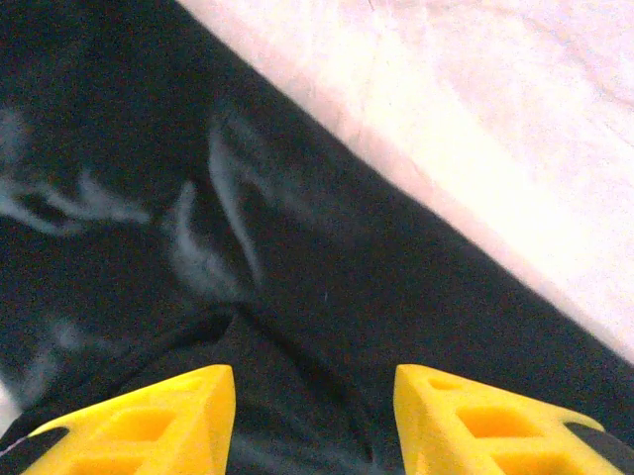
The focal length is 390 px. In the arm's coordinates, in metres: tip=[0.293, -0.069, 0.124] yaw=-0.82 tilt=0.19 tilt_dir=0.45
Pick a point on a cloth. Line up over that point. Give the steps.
Cloth: pixel (149, 148)
Where the gripper would land: (301, 258)
Error right in the image ≈ -0.068 m
Error up in the image ≈ 0.052 m
Image right, in the arm's axes = (cos(yaw), sin(yaw)) = (cos(-0.82), sin(-0.82)) = (0.682, -0.731)
Image up, in the arm's axes = (-sin(yaw), cos(yaw)) = (0.731, 0.682)
Move = error right · image right + error up · image up = -0.068 · (0.682, -0.731) + 0.052 · (0.731, 0.682) = (-0.008, 0.085) m
Goal = tip + move = (0.293, -0.069) + (-0.008, 0.085) = (0.285, 0.016) m
Length of the move = √((-0.008)² + 0.085²) = 0.085 m
Lined up before the move (within 0.02 m)? 0.085 ≥ 0.02, so no
